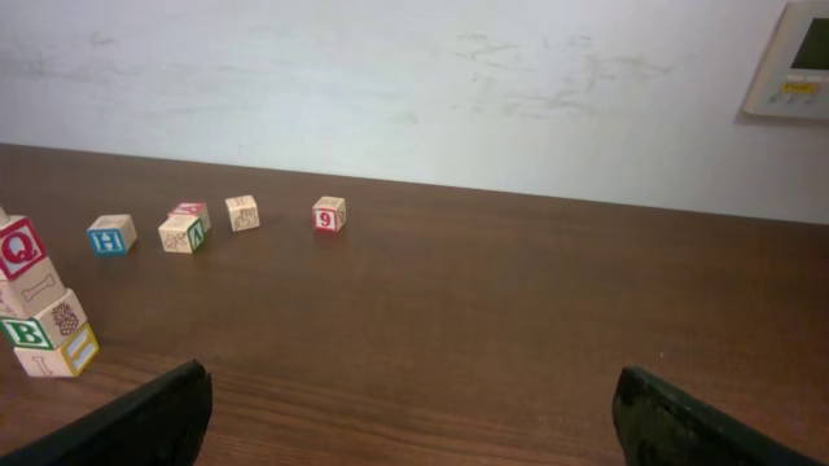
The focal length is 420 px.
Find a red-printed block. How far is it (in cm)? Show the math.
Position in the image: (329, 212)
Endpoints: (329, 196), (329, 231)
Apparent size = 231 - 196 = 35 px
Real size ≈ 4.2 cm
Depth = focal length · real size / apparent size = 420 · 4.2 / 35 = 50.4 cm
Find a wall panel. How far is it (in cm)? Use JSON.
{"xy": [792, 58], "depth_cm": 48.0}
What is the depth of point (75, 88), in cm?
63.6
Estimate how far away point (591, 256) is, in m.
0.48
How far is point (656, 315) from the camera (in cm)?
39.1
